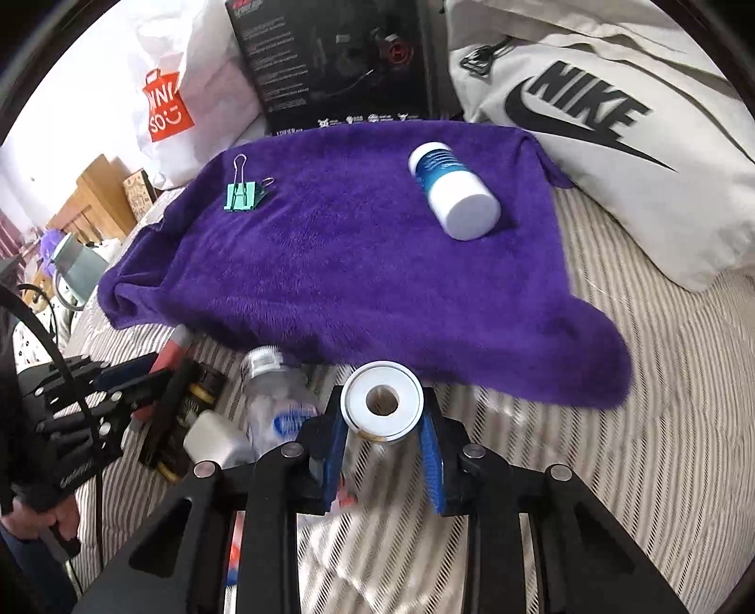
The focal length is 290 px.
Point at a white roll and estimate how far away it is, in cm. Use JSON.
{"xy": [381, 397], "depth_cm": 10.3}
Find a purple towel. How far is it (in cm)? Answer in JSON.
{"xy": [344, 267], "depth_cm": 17.4}
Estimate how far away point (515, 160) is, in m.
0.18
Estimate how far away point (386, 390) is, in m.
0.10
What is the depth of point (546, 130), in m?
0.16
